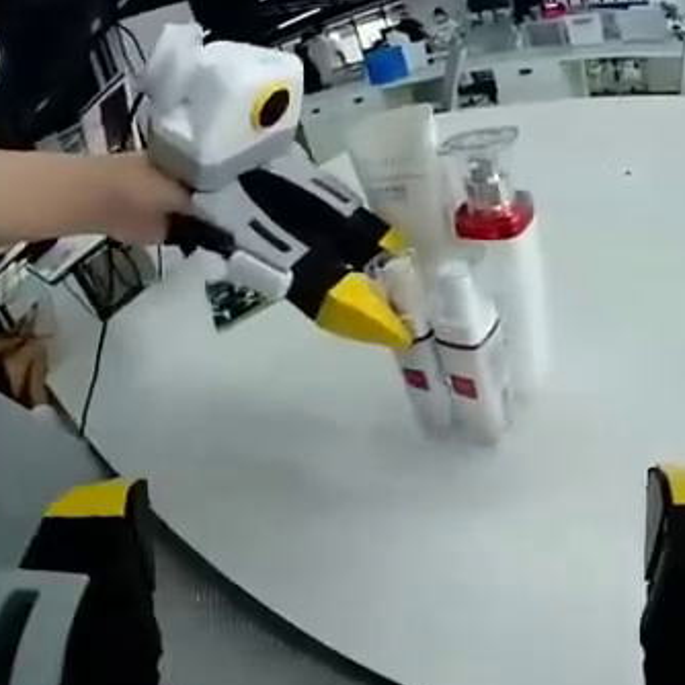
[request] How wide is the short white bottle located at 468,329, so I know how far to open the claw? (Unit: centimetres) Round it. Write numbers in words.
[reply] four centimetres
